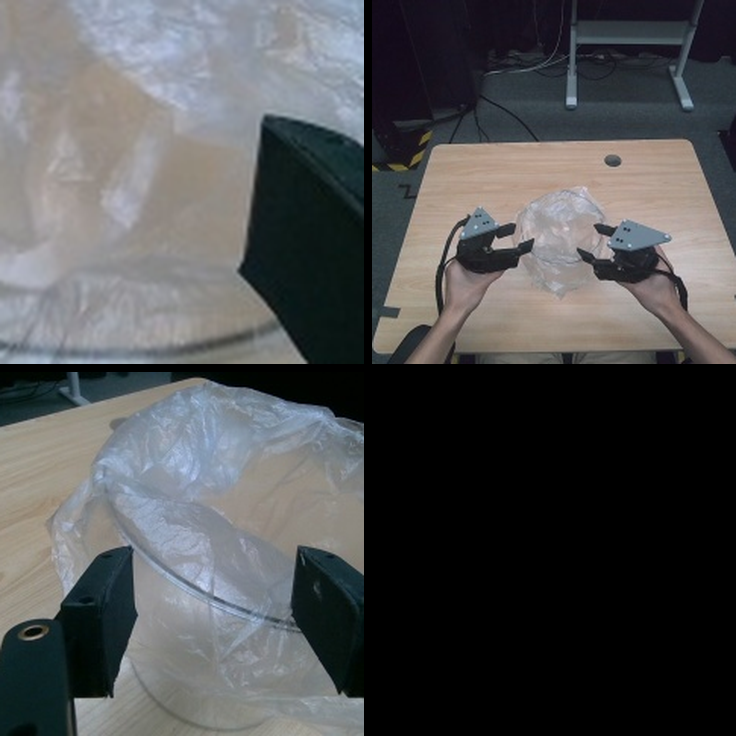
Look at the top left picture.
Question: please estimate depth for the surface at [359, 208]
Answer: 8.4cm

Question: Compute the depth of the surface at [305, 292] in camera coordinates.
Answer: 9.4cm

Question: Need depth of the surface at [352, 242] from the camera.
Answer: 8.5cm

